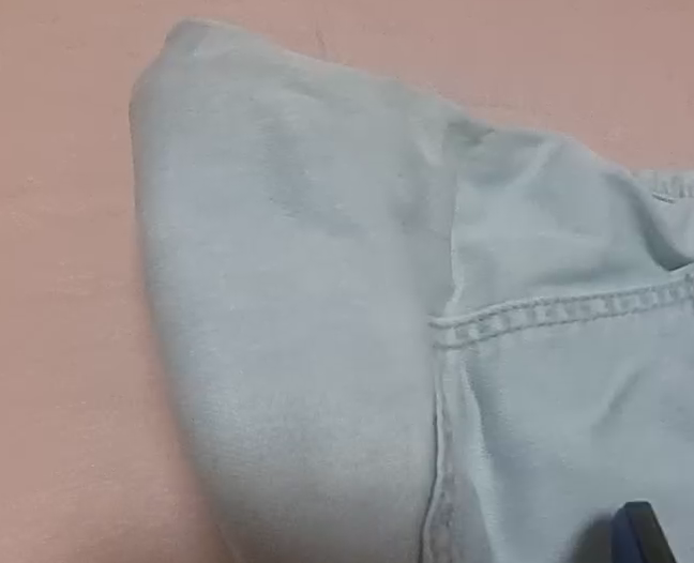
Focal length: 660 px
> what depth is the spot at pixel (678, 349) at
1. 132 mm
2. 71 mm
1
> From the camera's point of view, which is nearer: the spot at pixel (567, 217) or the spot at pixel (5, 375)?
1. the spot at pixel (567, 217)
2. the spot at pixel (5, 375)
1
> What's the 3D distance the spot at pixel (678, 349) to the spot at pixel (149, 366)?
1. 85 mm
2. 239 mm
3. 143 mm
3
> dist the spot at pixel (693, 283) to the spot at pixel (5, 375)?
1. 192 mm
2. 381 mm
1
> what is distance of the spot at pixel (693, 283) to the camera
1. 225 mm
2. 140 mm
2
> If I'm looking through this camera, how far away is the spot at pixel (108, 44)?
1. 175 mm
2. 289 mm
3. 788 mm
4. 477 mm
2
